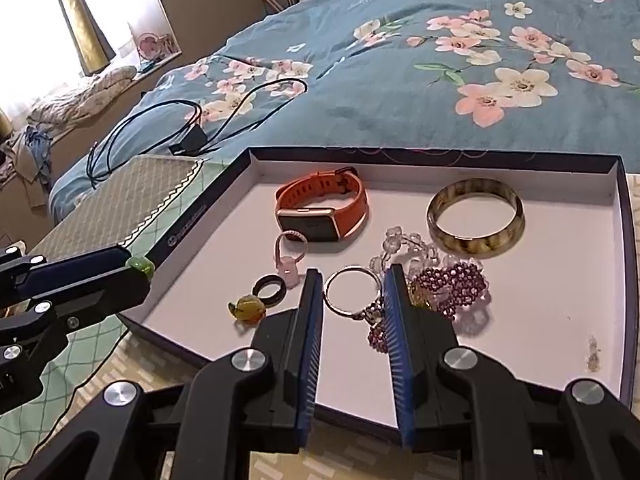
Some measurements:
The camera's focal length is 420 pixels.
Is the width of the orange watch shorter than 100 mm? Yes
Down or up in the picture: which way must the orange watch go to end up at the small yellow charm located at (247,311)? Down
